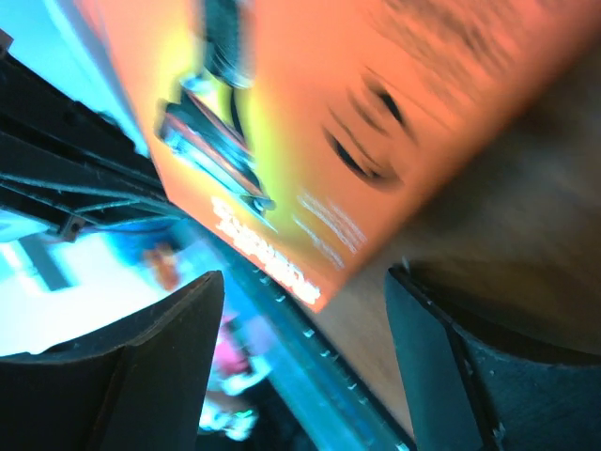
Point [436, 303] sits 10.3 centimeters from the camera.
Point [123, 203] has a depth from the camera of 20.9 centimeters.
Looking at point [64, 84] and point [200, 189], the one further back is point [64, 84].
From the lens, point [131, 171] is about 19.5 centimeters away.
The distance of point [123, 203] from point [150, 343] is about 15.3 centimeters.
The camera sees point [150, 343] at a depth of 8.0 centimeters.
